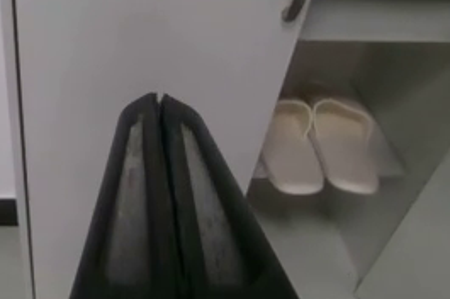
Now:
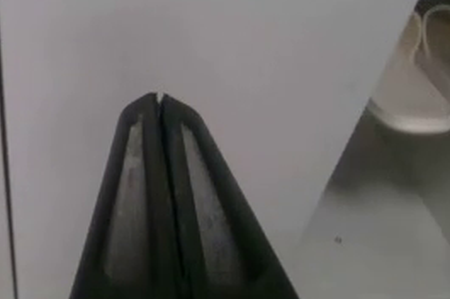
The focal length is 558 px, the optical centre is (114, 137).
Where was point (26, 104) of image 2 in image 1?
[45, 189]
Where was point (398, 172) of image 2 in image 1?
[320, 204]
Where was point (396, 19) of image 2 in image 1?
[258, 142]
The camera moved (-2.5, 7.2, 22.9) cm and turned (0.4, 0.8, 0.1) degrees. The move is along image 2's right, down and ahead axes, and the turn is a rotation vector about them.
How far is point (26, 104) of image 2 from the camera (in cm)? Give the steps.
Match in image 1: (45, 189)
Lens distortion: small
Without the rotation = (45, 189) rotated by (-0.4, -0.8, -0.1) degrees = (37, 193)
Shift in y = 193 - 104 = 89 px
Pixels from centre = 193 - 137 = 56 px
Depth = (focal length * move down - pixels from centre * move ahead) / shift = (558 * 7.2 - 56 * 22.9) / 89 = (4017.6 - 1282.4) / 89 = 2735.2 / 89 = 30.7 cm
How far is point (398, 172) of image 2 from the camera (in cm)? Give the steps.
Match in image 1: (320, 204)
Lens distortion: small
Without the rotation = (320, 204) rotated by (-0.4, -0.8, -0.1) degrees = (311, 207)
Shift in x = 311 - 398 = -87 px
Pixels from centre = 311 - 114 = 197 px
Depth = (focal length * move right - pixels from centre * move ahead) / shift = (558 * (-2.5) - 197 * 22.9) / (-87) = (-1395 - 4511.3) / (-87) = -5906.3 / (-87) = 67.9 cm
